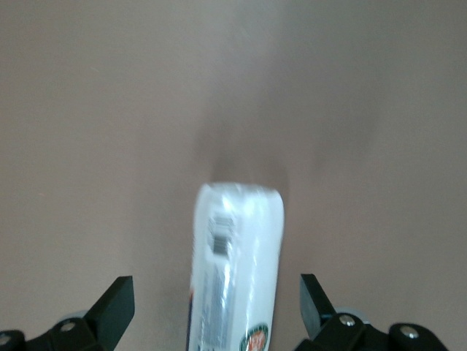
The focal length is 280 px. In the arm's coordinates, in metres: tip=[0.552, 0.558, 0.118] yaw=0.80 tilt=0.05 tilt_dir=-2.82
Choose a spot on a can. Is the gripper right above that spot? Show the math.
Can: at (237, 270)
Where the gripper would land: (222, 254)
Error right in the picture ≈ 0.010 m
Error up in the picture ≈ -0.014 m
Picture right, in the arm's axes = (cos(yaw), sin(yaw)) = (cos(0.80), sin(0.80)) = (0.697, 0.717)
Picture up, in the arm's axes = (-sin(yaw), cos(yaw)) = (-0.717, 0.697)
Move = error right × picture right + error up × picture up = 0.010 × (0.697, 0.717) + (-0.014) × (-0.717, 0.697) = (0.017, -0.003) m
Target = tip + move = (0.552, 0.558) + (0.017, -0.003) = (0.569, 0.555) m
Length of the move = √(0.017² + (-0.003)²) = 0.017 m
Lined up (within 0.02 m)? 0.017 < 0.02, so yes
